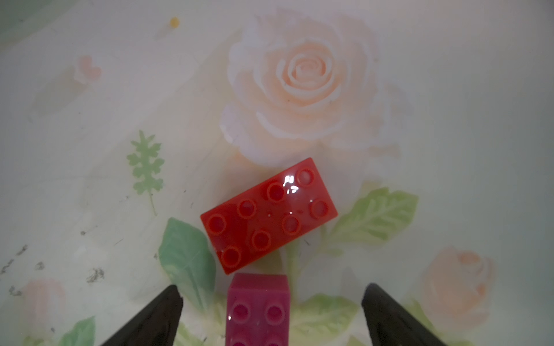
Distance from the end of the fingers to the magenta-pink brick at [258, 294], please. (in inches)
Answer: 0.5 in
